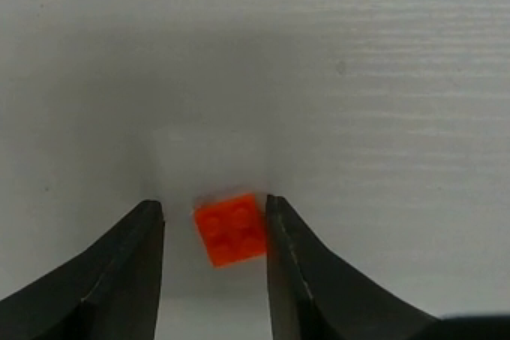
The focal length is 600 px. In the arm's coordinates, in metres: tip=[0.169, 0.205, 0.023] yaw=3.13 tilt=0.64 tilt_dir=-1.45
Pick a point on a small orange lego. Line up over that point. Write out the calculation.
Small orange lego: at (228, 223)
Going straight down, the gripper lands at: (214, 208)
Gap right in the picture ≈ 0.003 m
Gap up in the picture ≈ -0.004 m
Picture right, in the arm's axes = (cos(yaw), sin(yaw)) = (cos(3.13), sin(3.13)) = (-1.000, 0.012)
Picture up, in the arm's axes = (-sin(yaw), cos(yaw)) = (-0.012, -1.000)
Move = gap right × picture right + gap up × picture up = 0.003 × (-1.000, 0.012) + (-0.004) × (-0.012, -1.000) = (-0.003, 0.004) m
Goal = tip + move = (0.169, 0.205) + (-0.003, 0.004) = (0.166, 0.209) m
Length of the move = √((-0.003)² + 0.004²) = 0.005 m
Lined up before the move (within 0.02 m)? 0.005 < 0.02, so yes
